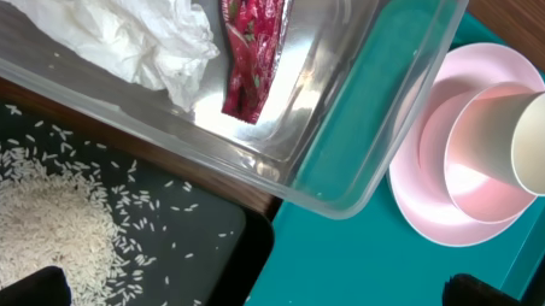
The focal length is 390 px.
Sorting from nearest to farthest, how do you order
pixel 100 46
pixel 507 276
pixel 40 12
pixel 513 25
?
pixel 40 12 → pixel 100 46 → pixel 513 25 → pixel 507 276

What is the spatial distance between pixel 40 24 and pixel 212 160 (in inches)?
5.63

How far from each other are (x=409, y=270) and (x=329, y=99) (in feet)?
0.635

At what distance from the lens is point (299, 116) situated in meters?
0.318

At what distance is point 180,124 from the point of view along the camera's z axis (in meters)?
0.290

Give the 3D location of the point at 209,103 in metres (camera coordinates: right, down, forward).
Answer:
(-0.048, -0.038, 0.293)

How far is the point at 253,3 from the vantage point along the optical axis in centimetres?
25.8

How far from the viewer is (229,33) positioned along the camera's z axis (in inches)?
10.41

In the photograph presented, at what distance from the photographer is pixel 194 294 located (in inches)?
12.58

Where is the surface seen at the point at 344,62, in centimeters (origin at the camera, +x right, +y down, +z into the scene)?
(5.7, -7.3, 31.7)

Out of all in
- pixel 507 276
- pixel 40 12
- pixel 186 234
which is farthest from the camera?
pixel 507 276

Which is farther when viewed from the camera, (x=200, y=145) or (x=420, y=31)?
(x=200, y=145)

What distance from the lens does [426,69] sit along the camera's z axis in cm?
23.1

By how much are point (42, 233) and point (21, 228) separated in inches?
0.56

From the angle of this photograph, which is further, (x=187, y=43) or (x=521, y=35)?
(x=521, y=35)

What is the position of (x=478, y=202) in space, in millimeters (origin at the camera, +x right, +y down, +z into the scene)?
(199, 49, 386)

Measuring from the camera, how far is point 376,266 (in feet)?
1.226

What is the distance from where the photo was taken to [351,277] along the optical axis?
1.203 feet

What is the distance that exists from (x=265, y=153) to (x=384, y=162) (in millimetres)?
110

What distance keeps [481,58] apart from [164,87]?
277 millimetres

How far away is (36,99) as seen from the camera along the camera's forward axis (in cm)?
25.9

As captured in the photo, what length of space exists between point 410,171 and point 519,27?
0.597 ft

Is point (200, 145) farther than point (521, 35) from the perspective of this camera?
No
